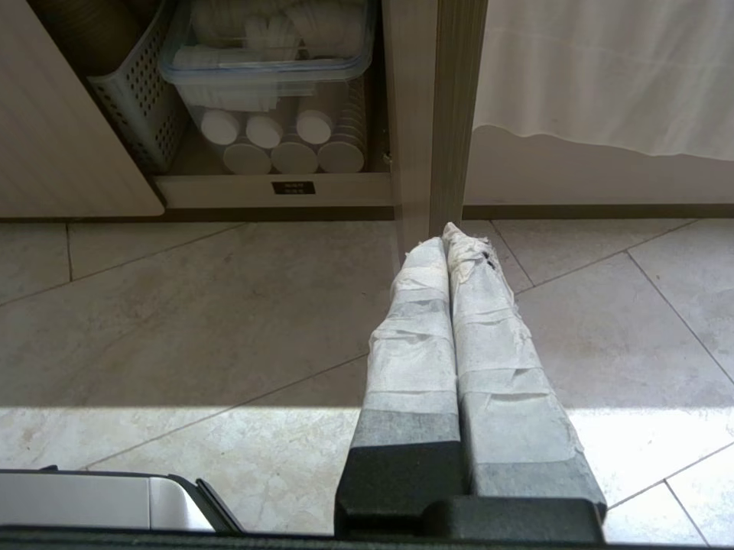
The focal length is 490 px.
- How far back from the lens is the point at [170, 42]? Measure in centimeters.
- 74.4 centimeters
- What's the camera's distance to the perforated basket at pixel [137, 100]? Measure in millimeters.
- 802 millimeters
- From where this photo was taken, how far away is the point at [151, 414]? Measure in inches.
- 29.8 inches
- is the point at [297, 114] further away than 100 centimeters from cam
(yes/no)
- no
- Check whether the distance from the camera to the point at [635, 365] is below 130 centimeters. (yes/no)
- yes
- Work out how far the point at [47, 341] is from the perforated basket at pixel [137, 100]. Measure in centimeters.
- 41.6 centimeters
